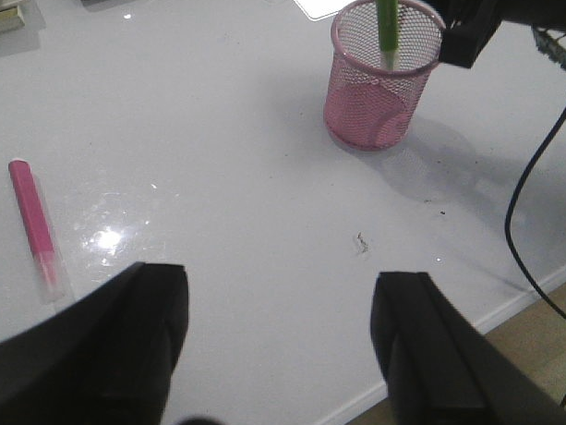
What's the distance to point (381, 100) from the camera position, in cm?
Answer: I'd estimate 35.2 cm.
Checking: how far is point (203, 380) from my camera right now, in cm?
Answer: Roughly 31.6 cm.
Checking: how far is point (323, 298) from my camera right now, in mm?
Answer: It's about 345 mm away.
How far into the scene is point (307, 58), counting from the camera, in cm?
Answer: Its depth is about 46.8 cm.
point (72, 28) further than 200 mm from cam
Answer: Yep.
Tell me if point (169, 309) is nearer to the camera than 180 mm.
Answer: Yep.
